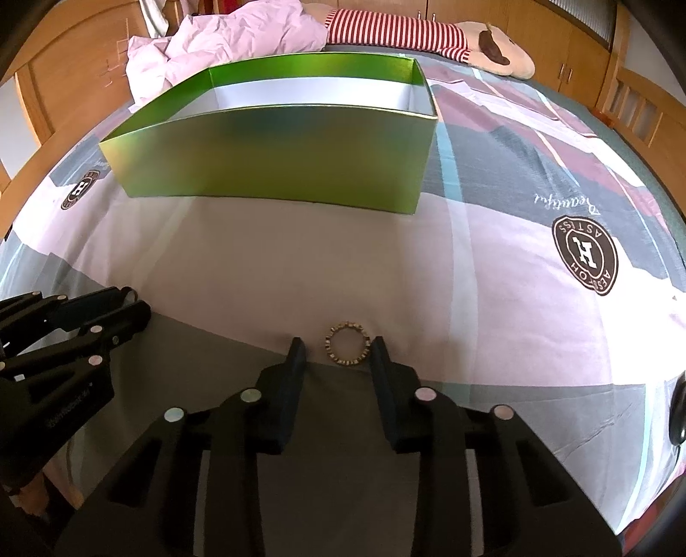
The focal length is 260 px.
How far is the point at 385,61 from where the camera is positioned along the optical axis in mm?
220

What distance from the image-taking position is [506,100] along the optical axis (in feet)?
1.21

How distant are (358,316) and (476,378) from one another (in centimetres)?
6.9

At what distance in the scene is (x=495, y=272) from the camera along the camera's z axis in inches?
5.70

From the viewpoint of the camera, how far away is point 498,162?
214 mm

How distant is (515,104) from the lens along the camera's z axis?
359 mm

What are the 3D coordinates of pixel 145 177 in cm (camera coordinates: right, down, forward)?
(-16.8, -8.8, 17.0)

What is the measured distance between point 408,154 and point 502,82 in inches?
26.79

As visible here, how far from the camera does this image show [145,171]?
16.4 cm

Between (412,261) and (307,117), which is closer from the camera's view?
(307,117)

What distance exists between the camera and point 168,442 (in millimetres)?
52

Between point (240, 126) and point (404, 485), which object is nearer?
point (404, 485)

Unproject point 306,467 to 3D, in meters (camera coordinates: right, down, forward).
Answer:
(-0.014, 0.082, 0.092)

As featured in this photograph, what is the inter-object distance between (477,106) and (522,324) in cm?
31.4

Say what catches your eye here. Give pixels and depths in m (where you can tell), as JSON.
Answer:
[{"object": "green box", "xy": [274, 158], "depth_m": 0.147}, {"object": "beaded bracelet", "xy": [348, 349]}, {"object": "striped plush toy", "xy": [407, 34]}]

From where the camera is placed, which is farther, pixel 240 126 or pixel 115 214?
pixel 115 214

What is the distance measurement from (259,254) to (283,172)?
2.14 inches

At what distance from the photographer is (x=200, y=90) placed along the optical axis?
0.25 metres
